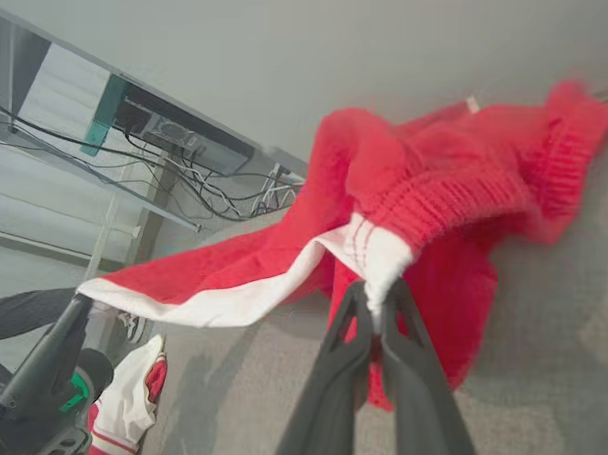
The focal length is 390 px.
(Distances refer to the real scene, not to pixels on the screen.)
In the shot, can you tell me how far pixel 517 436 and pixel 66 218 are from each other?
2.10 m

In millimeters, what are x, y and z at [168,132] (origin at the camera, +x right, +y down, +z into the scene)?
(-374, -268, 1168)

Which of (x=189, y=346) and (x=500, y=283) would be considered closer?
(x=500, y=283)

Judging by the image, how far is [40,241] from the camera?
1887mm

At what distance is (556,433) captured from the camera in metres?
0.14

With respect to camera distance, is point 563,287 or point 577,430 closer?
point 577,430

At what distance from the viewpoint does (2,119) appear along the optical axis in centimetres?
108.0

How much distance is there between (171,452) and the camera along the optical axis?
39.8 cm

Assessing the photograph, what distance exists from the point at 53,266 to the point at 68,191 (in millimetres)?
340

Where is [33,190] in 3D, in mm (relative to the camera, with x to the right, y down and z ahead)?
(-1148, -162, 1861)

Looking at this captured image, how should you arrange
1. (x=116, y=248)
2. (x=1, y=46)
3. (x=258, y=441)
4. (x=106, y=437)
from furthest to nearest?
(x=116, y=248), (x=1, y=46), (x=106, y=437), (x=258, y=441)

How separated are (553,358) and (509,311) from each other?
2.9cm

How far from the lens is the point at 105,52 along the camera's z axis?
58.1 centimetres

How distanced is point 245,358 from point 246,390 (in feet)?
0.10

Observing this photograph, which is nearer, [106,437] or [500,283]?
[500,283]

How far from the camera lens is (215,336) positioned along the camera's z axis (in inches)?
16.57

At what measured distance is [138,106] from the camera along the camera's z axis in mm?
1094

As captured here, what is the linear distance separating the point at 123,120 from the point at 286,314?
999mm

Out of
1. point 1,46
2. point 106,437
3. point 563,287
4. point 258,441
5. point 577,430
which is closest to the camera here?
point 577,430

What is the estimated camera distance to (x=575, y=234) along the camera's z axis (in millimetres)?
161

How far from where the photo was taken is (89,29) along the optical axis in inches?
21.51

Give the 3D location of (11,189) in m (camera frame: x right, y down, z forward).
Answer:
(-1.218, -0.162, 1.830)

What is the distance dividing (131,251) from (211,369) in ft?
5.60
